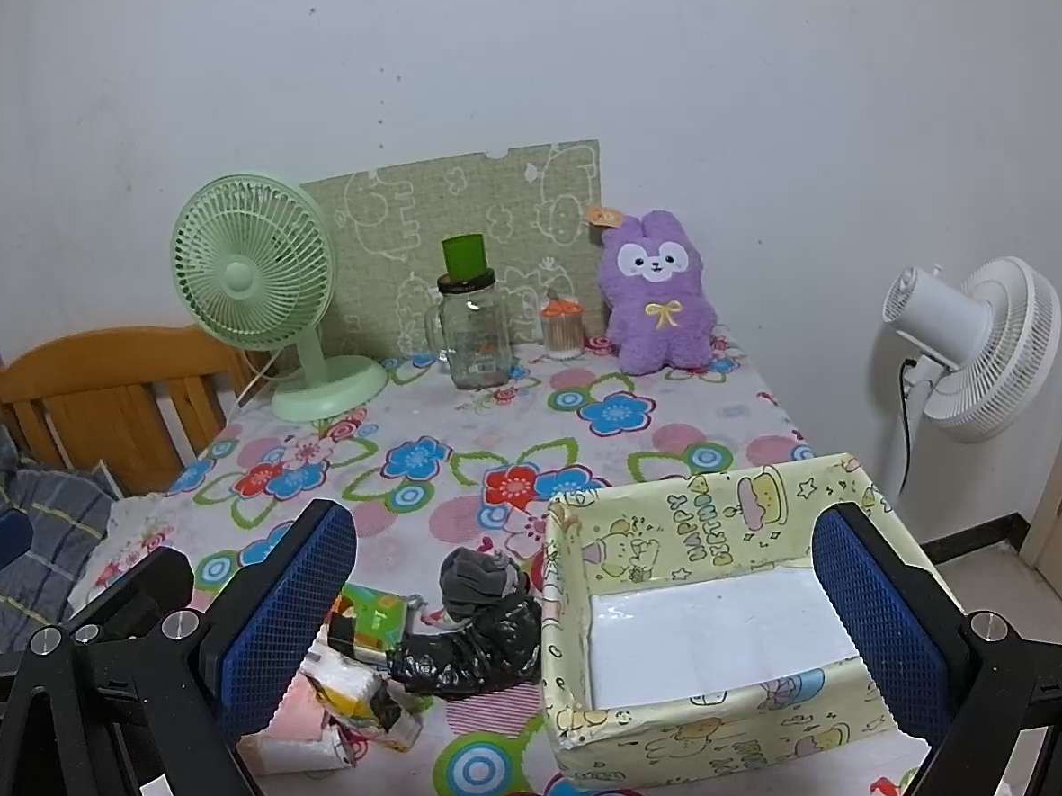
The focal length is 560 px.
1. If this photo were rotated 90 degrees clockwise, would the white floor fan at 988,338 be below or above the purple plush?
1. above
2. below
2
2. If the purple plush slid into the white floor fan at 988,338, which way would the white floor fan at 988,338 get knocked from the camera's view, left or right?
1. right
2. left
1
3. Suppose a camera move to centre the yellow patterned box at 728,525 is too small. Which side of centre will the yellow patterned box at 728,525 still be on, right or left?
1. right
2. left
1
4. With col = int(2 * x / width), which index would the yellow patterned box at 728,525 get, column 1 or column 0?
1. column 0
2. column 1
2
